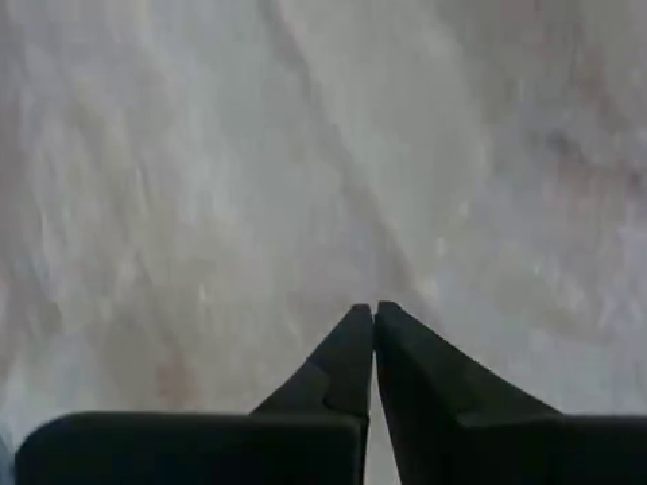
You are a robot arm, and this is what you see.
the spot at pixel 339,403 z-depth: 5.9 centimeters
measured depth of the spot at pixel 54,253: 14.3 centimeters
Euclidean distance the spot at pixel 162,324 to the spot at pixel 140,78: 8.4 centimeters
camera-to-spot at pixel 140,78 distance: 15.0 centimeters
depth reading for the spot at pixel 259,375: 14.4 centimeters
